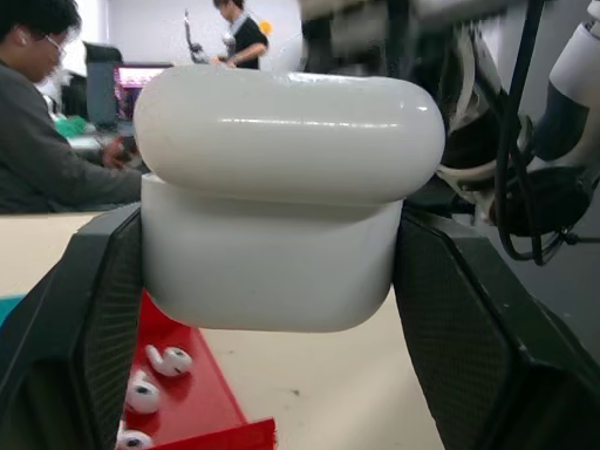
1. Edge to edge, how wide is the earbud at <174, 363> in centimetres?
Around 1.7 cm.
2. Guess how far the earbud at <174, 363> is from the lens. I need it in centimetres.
Around 28.5 cm.
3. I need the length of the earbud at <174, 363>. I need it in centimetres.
Around 2.8 cm.
